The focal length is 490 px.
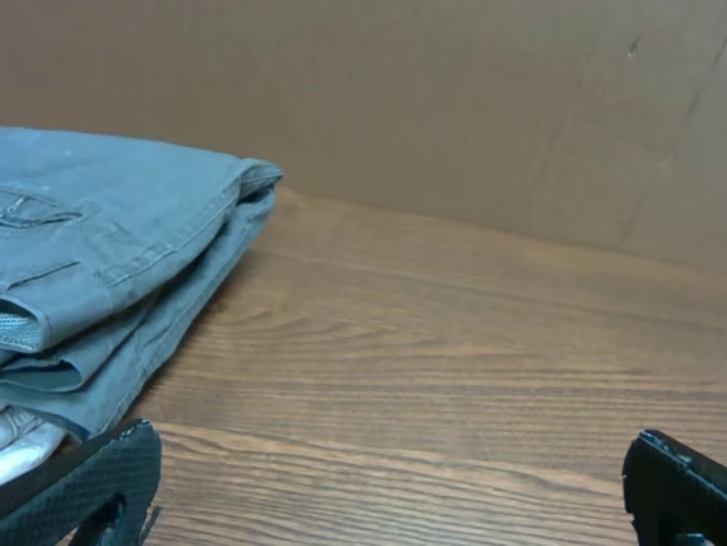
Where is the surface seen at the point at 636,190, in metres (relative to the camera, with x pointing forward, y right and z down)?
(0.592, 0.343, -0.104)

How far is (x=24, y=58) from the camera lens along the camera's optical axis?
0.541 meters

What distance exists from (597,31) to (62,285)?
0.532m

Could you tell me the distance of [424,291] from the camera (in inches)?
18.21

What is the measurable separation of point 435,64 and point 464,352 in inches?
12.44

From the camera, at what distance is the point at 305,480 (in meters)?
0.271

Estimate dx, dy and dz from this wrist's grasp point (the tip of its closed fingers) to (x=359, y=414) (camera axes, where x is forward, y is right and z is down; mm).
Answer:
(224, -8, 58)

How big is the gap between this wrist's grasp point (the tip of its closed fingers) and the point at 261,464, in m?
0.204

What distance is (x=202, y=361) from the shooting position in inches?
13.20

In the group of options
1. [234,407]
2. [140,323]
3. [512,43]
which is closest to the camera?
[140,323]

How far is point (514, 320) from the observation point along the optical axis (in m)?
0.449

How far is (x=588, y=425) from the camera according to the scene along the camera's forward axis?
0.347 metres

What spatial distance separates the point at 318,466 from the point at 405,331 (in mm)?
151

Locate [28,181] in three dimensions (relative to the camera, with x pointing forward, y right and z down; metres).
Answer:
(0.354, -0.231, -0.063)

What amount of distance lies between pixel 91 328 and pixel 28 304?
1.48 inches

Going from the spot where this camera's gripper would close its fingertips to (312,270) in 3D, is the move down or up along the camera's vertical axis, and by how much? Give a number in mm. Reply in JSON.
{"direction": "up", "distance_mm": 36}

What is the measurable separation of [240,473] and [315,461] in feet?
0.137

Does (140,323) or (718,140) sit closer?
(140,323)

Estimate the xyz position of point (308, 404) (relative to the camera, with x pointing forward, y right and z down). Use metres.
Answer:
(0.319, -0.035, 0.084)

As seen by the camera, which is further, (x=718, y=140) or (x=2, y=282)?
(x=718, y=140)

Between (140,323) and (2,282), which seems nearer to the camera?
(2,282)

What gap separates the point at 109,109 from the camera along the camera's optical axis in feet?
1.864

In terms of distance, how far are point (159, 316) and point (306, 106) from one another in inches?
13.42

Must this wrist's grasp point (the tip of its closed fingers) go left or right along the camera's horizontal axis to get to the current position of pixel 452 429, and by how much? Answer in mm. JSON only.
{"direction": "right", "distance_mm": 53}

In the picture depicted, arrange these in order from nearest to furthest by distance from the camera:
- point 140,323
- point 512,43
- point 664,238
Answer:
point 140,323
point 512,43
point 664,238

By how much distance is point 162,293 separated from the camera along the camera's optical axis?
30.0 cm

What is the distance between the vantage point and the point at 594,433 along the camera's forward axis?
34.0cm
